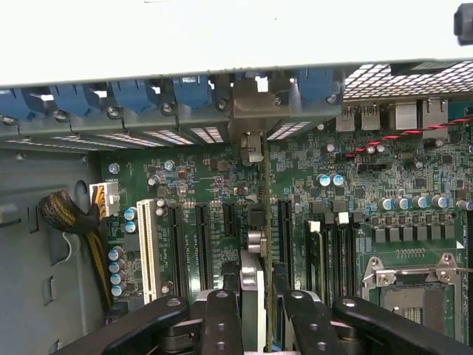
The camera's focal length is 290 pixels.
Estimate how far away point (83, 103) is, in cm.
9.7
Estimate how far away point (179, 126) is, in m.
0.115
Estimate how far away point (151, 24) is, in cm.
6.6
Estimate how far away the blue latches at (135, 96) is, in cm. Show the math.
Real span: about 1.3 cm
Opposite edges: (114, 96), (155, 96)
Span in pixels = 155 - 114 = 41 px
Distance = focal length * real span / span in pixels = 290 * 1.3 / 41 = 9.2 cm
